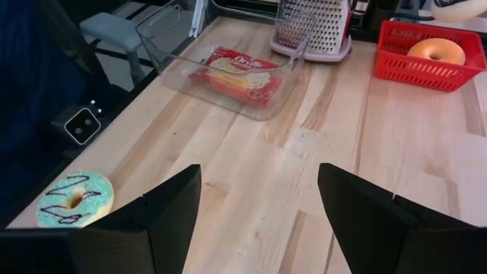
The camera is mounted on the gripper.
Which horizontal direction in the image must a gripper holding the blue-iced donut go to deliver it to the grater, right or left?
right

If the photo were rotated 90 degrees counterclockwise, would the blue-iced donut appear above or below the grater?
below

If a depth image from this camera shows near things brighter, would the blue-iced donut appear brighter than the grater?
yes

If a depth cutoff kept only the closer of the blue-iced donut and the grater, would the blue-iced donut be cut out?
no

